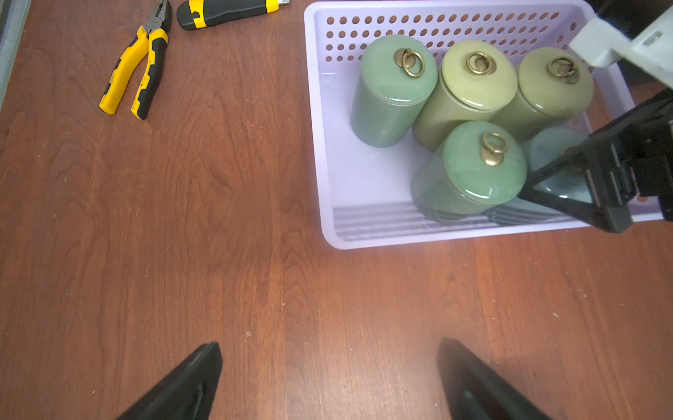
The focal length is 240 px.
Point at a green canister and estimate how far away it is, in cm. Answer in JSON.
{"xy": [398, 72], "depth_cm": 23.0}
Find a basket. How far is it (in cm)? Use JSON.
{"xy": [370, 215], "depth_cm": 29.0}
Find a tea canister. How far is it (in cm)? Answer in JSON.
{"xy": [475, 88], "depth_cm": 23.2}
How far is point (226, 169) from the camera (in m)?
0.293
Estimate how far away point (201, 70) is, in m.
0.324
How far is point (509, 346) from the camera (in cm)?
26.4
